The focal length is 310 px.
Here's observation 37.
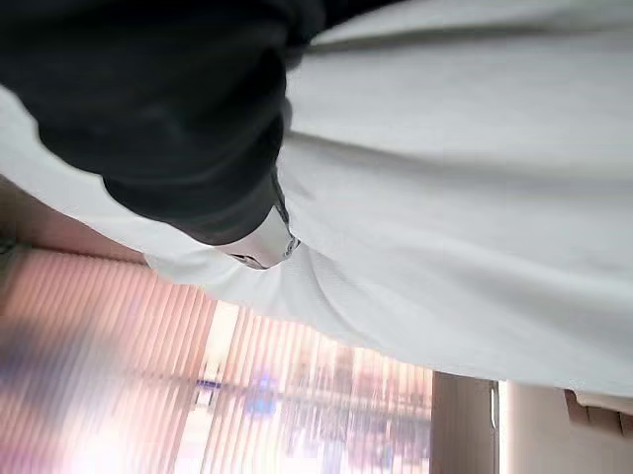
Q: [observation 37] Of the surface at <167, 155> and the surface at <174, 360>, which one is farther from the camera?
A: The surface at <174, 360>, it's more distant.
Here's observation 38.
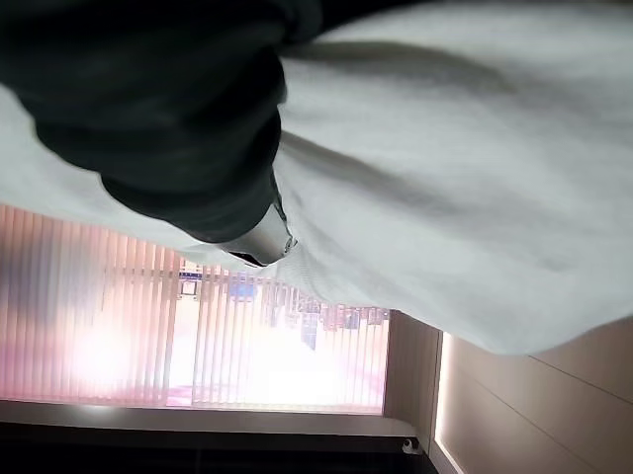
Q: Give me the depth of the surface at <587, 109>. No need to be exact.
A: I'd estimate 8 cm.
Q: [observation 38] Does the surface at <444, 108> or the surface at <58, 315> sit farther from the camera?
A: The surface at <58, 315> is more distant.
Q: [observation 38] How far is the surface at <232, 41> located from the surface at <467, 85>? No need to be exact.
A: Around 6 cm, point to point.
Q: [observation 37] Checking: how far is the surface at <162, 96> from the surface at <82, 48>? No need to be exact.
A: Estimated: 2 cm.
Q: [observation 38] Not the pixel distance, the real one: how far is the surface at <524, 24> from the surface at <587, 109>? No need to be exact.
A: Around 3 cm, point to point.
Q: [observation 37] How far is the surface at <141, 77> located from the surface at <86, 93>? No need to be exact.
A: Roughly 2 cm in a straight line.
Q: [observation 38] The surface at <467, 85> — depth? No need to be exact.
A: The camera is 8 cm from the surface at <467, 85>.
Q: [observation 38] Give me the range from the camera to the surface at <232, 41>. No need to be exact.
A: I'd say 6 cm.
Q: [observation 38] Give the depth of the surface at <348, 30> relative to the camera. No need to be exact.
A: Looks like 7 cm.
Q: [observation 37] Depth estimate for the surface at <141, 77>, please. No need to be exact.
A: Estimated at 9 cm.
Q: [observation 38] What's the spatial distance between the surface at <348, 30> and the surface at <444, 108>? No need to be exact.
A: That's roughly 3 cm.
